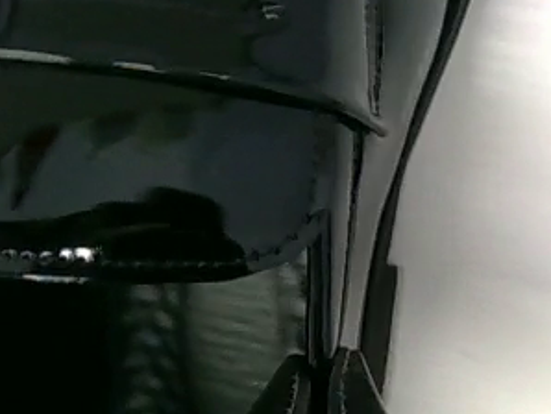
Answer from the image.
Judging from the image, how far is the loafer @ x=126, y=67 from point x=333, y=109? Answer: 3.0 centimetres.
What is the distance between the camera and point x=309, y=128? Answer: 10.7 centimetres.
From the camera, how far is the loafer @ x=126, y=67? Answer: 9.9 centimetres.
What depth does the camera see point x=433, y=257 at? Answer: 19.6 centimetres.
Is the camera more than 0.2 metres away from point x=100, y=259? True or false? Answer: False.
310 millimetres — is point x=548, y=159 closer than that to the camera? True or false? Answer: True.
